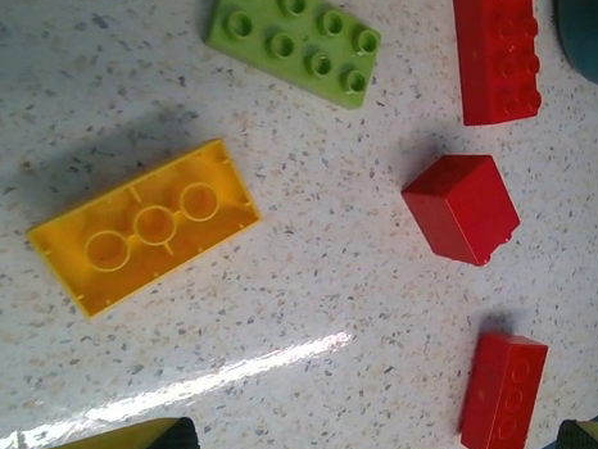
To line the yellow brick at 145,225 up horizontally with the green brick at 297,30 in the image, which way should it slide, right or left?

right

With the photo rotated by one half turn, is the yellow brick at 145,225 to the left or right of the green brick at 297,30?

right

